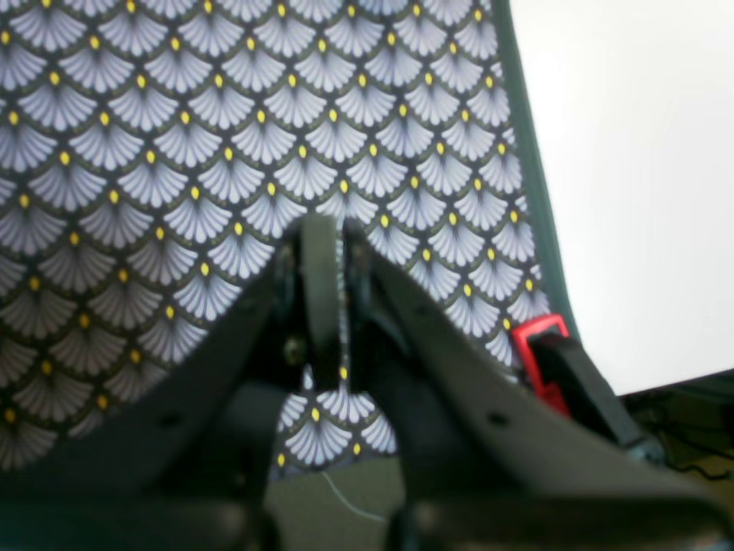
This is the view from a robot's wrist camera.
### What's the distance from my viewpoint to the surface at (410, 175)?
~9.2 inches

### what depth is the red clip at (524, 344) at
~9.4 inches

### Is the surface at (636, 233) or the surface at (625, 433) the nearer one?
The surface at (625, 433)

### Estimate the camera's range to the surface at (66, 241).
~7.5 inches

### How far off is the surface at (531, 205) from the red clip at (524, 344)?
~3.2 inches

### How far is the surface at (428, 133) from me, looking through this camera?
~9.3 inches

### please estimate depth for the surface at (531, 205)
~9.9 inches

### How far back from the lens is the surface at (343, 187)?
~8.9 inches

